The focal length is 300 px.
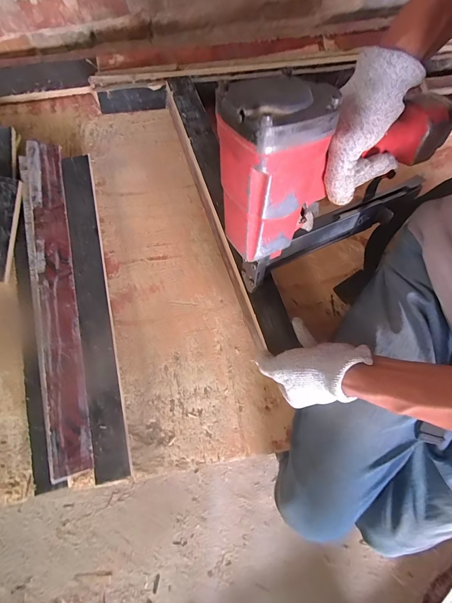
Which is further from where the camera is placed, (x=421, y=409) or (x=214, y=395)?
(x=214, y=395)

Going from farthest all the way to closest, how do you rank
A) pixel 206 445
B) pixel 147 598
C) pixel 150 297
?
1. pixel 147 598
2. pixel 150 297
3. pixel 206 445

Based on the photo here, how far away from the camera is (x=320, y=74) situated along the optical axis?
561mm

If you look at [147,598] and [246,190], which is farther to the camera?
[147,598]

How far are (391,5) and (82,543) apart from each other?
1.67 metres

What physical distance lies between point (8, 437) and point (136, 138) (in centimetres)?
53.3

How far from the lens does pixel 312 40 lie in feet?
2.00

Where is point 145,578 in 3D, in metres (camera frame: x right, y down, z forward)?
(-0.249, 0.851, 0.930)

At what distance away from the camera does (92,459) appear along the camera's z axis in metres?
0.40

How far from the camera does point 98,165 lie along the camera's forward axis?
54.1cm

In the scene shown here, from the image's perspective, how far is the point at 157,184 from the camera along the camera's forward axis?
534 mm

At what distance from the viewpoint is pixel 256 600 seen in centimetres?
92.6

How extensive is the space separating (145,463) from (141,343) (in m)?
0.17

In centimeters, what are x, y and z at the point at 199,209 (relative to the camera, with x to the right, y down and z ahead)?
(-4.6, -16.0, 52.7)

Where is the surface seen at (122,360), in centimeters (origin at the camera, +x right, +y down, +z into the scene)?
(-15.8, 8.9, 46.0)

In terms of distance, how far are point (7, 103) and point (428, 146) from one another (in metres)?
0.70

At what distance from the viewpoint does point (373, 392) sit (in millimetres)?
292

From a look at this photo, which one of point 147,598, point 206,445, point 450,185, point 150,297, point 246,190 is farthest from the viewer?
point 147,598

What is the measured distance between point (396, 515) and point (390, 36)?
0.61m

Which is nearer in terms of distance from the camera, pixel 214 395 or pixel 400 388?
pixel 400 388

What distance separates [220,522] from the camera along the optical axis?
3.223 feet

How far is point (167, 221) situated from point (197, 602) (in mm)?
1127

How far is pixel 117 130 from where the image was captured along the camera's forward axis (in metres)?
0.56
